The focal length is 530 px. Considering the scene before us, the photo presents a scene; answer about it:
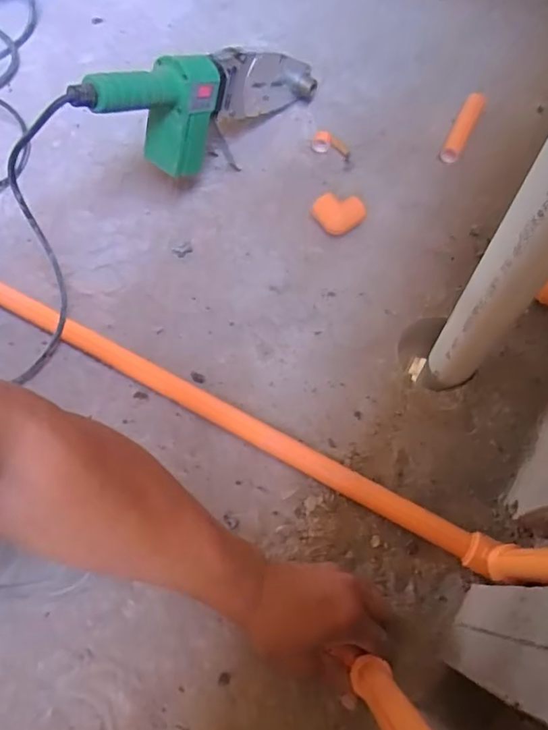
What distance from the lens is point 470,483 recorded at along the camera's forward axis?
54.0 centimetres

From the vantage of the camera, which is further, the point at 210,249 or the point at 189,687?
the point at 210,249

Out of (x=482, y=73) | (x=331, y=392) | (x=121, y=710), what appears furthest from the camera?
(x=482, y=73)

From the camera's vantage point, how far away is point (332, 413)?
578 mm

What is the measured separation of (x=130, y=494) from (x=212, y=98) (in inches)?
17.66

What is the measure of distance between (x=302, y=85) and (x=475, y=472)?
0.564 meters

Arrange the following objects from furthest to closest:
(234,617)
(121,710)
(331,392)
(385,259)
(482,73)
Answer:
(482,73) → (385,259) → (331,392) → (121,710) → (234,617)

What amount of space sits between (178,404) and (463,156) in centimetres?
48.4

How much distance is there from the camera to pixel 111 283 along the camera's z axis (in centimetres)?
65.8

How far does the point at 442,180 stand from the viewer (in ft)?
2.235

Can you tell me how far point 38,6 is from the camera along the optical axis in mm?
871

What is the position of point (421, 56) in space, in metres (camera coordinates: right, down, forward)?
(0.219, -0.459, 0.788)

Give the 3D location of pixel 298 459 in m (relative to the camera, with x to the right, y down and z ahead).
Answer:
(0.025, 0.097, 0.545)

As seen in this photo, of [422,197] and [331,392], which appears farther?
[422,197]

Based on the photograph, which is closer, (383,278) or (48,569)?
(48,569)

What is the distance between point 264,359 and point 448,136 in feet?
1.252

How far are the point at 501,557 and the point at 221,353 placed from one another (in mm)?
351

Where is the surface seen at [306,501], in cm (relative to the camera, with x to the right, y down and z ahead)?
(3.3, 13.9, 53.8)

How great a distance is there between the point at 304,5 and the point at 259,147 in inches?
11.12

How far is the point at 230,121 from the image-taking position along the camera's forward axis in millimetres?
735

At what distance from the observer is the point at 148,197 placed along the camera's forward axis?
70.3 centimetres

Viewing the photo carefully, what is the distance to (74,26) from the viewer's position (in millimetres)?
865

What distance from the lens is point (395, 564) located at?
514 millimetres
